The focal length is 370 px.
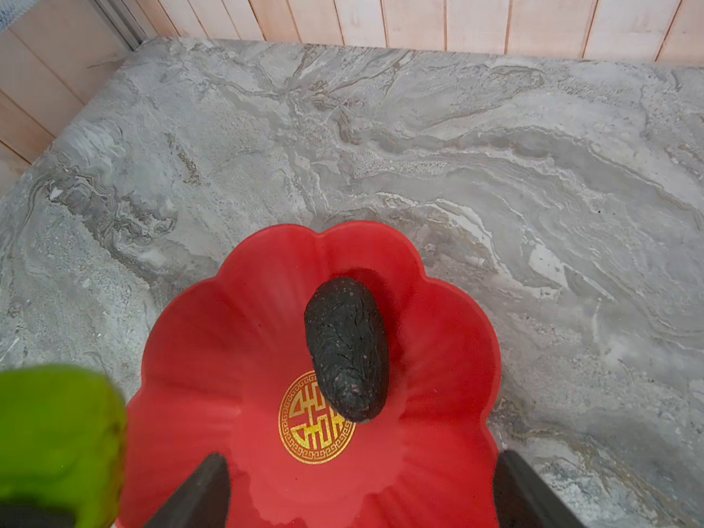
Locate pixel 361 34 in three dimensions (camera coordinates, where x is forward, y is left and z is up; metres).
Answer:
(0.474, -0.012, 0.278)

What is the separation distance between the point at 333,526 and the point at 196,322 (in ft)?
0.547

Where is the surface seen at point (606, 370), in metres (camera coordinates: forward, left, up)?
(0.232, -0.162, -0.064)

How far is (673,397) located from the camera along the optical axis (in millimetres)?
217

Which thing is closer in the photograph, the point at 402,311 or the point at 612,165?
the point at 402,311

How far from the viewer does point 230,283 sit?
11.45 inches

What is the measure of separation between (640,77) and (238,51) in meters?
0.486

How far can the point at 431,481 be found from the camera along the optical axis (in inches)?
8.54

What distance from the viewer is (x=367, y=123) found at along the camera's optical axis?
393 millimetres

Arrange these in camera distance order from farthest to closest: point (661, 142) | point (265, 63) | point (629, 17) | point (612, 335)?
point (265, 63), point (629, 17), point (661, 142), point (612, 335)

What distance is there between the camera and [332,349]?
0.763ft

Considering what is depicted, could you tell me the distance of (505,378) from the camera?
0.247 m

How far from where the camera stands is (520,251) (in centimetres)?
28.3

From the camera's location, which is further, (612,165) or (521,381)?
(612,165)

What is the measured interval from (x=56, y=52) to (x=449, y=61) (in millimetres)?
614

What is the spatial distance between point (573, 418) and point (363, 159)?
0.268 meters

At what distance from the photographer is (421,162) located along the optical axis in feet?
1.145

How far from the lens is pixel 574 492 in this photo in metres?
0.210

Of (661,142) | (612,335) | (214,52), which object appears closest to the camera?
(612,335)

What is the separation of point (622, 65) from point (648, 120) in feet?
0.222

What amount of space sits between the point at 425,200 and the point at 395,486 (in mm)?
211

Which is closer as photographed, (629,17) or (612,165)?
(612,165)

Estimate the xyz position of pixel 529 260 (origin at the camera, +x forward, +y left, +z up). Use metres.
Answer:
(0.278, -0.135, 0.003)
